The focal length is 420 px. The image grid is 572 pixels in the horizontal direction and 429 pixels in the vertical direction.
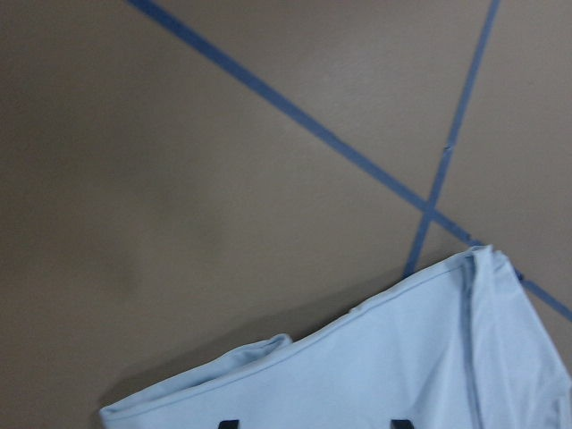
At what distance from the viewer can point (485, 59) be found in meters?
0.40

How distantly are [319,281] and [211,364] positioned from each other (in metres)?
0.09

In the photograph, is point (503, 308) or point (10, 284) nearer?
point (10, 284)

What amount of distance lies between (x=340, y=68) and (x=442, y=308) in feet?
0.70

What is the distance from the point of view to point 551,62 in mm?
471

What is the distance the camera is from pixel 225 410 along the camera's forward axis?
0.829 ft

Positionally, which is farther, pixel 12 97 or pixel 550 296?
pixel 550 296

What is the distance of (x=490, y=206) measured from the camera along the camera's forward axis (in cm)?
39.6

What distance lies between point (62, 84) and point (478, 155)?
34.7 cm

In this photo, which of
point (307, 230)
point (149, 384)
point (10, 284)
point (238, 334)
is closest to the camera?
point (10, 284)

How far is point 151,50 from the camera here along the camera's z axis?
0.800 feet

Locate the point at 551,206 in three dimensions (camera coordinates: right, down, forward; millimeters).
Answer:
(288, -12, 451)

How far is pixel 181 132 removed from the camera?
0.821ft

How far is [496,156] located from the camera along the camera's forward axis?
0.41 meters

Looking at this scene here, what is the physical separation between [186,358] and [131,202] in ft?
0.32

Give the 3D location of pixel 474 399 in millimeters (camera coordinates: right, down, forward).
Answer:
(162, 158, 358)

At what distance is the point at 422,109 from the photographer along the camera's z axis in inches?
14.10

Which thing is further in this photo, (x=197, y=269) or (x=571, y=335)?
(x=571, y=335)

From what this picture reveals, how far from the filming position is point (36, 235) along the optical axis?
0.21m

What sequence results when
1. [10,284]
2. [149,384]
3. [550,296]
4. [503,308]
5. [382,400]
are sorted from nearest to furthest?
1. [10,284]
2. [149,384]
3. [382,400]
4. [503,308]
5. [550,296]

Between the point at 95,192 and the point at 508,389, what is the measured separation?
37.9 centimetres

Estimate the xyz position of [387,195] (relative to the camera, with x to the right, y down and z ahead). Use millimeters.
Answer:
(81, -17, 332)

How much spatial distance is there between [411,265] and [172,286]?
19.3 cm
